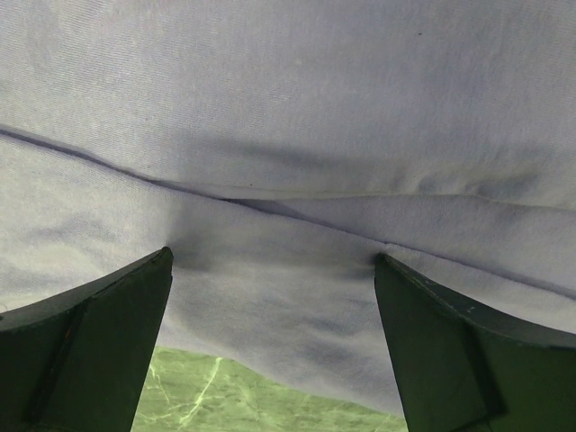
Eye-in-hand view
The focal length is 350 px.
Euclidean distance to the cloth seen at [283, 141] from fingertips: 0.050 m
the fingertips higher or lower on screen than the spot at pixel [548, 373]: higher
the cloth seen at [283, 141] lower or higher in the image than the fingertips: higher
